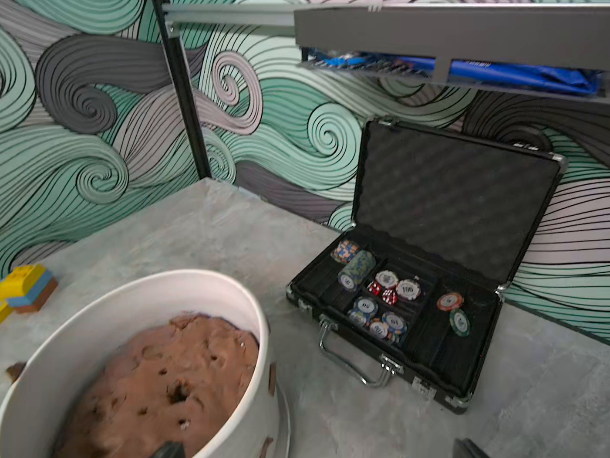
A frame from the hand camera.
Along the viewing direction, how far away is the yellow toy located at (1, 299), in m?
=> Somewhere near 0.488m.
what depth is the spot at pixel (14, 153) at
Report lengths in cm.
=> Maybe 56.7cm.
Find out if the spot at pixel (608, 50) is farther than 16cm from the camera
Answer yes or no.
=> yes
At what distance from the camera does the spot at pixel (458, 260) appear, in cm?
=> Around 47.7cm.
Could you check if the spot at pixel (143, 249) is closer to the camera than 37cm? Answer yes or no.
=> no
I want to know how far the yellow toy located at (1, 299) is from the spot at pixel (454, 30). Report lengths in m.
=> I get 0.733m.
